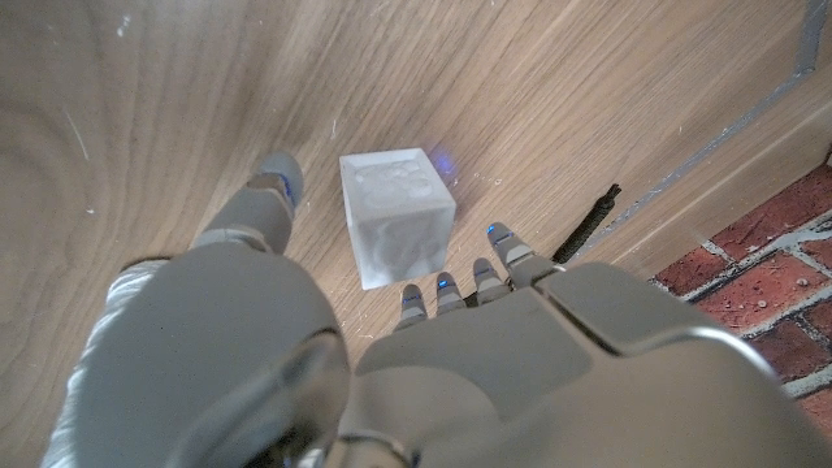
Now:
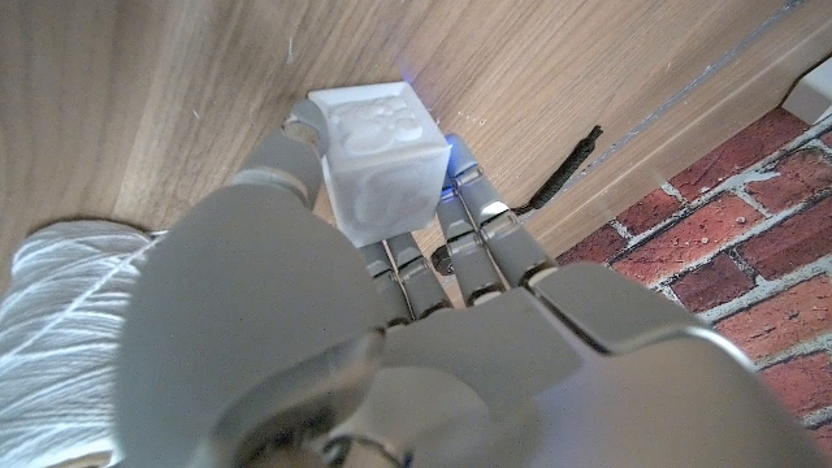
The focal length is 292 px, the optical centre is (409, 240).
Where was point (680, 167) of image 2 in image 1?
[721, 224]
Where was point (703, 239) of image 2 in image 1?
[761, 303]
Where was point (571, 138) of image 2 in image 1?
[589, 196]
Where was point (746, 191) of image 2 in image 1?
[803, 251]
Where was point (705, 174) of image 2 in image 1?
[751, 233]
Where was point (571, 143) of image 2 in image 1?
[590, 201]
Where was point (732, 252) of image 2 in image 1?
[798, 319]
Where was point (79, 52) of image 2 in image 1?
[187, 136]
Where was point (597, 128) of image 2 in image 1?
[615, 186]
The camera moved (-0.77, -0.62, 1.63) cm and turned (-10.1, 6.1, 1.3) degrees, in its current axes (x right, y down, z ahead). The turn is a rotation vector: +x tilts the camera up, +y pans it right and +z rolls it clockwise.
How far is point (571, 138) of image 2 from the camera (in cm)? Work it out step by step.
Same point in image 1: (589, 196)
Lens distortion: small
Without the rotation = (589, 196) rotated by (10.1, -6.1, -1.3) degrees = (554, 142)
Parallax in x = 554 - 571 = -17 px
Pixels from centre = 554 - 409 = 145 px
Depth = (focal length · move right - pixels from centre · move ahead) / parallax = (292 · (-0.77) - 145 · 1.63) / (-17) = (-224.84 - 236.35) / (-17) = -461.19 / (-17) = 27.1 cm
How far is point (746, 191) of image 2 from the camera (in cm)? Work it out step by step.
Same point in image 1: (803, 251)
Lens distortion: small
Without the rotation = (803, 251) rotated by (10.1, -6.1, -1.3) degrees = (729, 193)
Parallax in x = 729 - 746 = -17 px
Pixels from centre = 729 - 409 = 320 px
Depth = (focal length · move right - pixels from centre · move ahead) / parallax = (292 · (-0.77) - 320 · 1.63) / (-17) = (-224.84 - 521.6) / (-17) = -746.44 / (-17) = 43.9 cm
